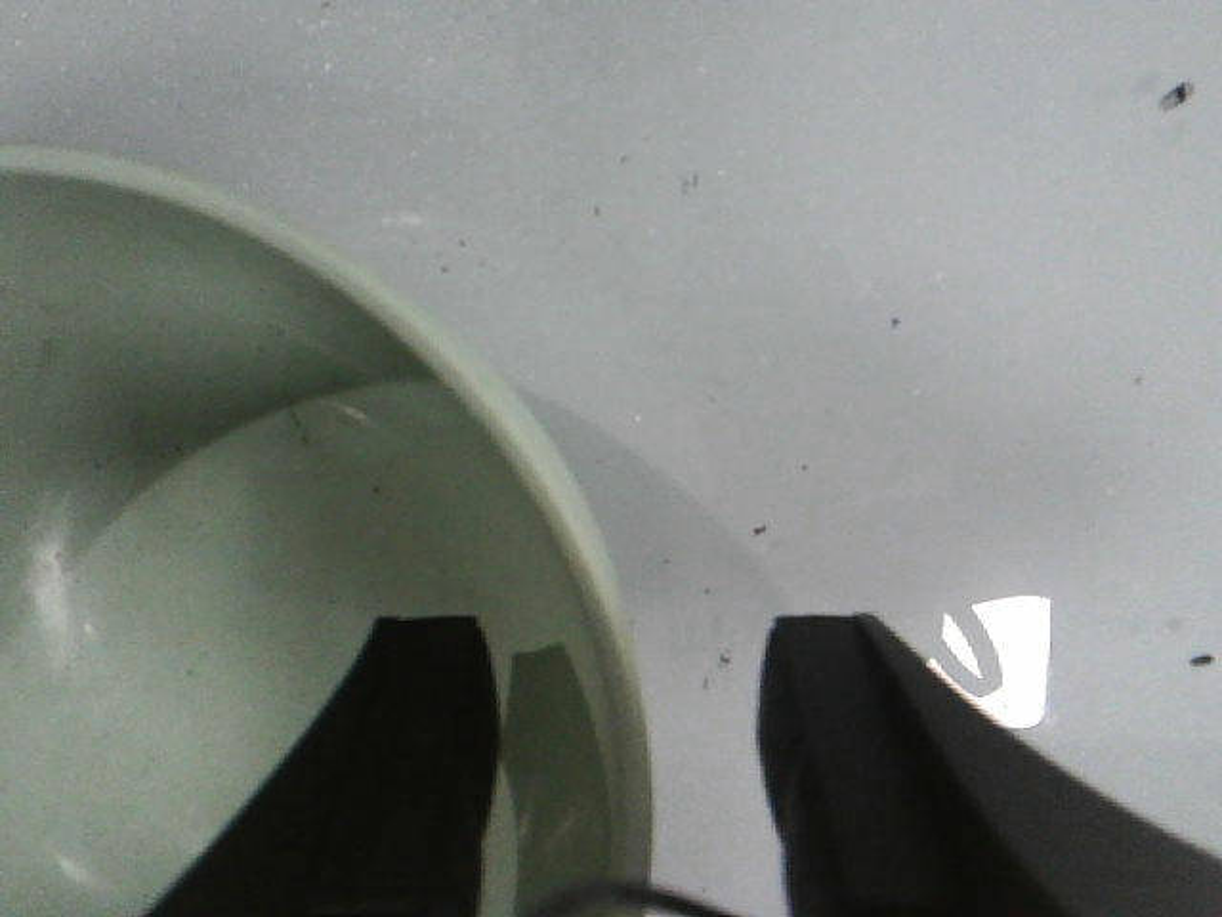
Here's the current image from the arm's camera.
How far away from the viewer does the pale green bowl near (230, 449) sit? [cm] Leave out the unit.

16.1

